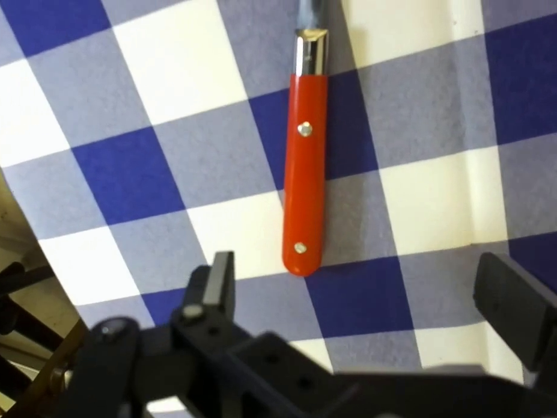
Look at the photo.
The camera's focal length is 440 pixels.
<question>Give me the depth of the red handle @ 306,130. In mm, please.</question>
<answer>approx. 170 mm</answer>
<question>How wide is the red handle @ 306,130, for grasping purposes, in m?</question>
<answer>approx. 0.016 m</answer>
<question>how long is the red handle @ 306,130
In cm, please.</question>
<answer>approx. 8.8 cm</answer>
